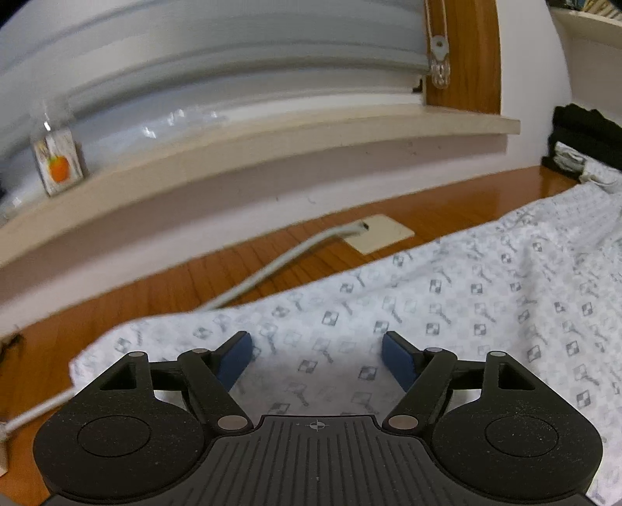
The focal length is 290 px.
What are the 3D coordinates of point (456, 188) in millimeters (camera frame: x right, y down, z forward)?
(207, -113, 384)

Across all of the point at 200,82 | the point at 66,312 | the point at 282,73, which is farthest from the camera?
the point at 282,73

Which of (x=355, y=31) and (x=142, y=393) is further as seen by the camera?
(x=355, y=31)

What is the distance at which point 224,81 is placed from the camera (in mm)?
268

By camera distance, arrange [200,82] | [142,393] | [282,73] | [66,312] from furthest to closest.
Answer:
[282,73]
[200,82]
[66,312]
[142,393]

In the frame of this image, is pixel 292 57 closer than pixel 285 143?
No

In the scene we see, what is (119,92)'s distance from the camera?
0.21 meters

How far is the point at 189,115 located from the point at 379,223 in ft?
0.74

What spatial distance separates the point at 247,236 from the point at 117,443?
26.2cm

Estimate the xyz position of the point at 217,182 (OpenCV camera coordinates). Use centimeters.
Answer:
(-9.2, -7.7, 25.5)

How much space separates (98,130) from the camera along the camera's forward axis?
22.0 cm

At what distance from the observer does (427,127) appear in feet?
0.94

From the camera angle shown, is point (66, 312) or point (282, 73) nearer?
point (66, 312)

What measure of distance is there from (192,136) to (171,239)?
0.10 m

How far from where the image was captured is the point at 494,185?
39.2cm

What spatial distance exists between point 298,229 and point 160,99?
0.695ft

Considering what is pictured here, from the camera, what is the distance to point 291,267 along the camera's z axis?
0.25m

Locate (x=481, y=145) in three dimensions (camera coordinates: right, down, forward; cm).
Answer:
(27.5, -19.8, 39.7)

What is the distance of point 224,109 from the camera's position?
0.959 feet

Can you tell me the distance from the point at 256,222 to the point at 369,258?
12.0cm

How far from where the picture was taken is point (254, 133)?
0.702 feet

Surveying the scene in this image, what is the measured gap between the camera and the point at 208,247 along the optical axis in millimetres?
280

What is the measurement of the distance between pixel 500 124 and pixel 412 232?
0.27 m
